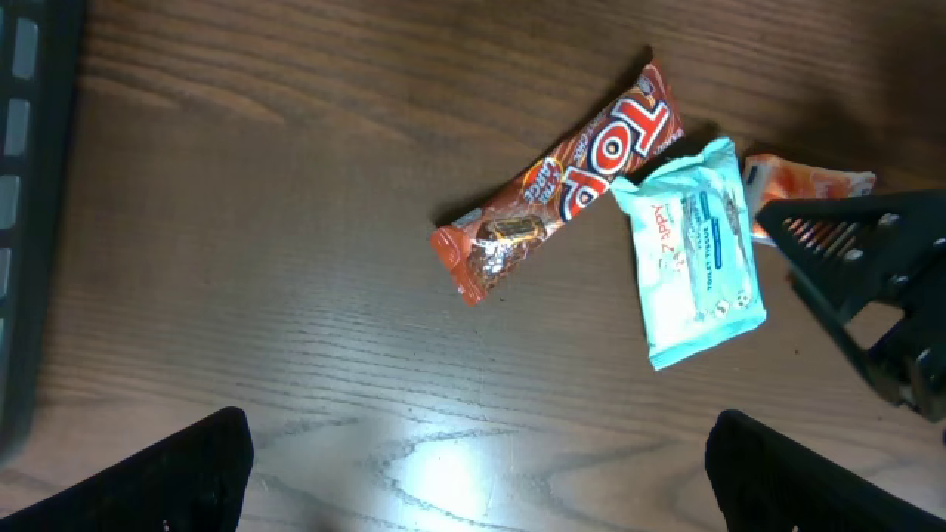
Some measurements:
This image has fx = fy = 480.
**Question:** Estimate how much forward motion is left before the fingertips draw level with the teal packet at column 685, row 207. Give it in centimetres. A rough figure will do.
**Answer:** ~20 centimetres

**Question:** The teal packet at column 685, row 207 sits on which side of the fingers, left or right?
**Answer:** Right

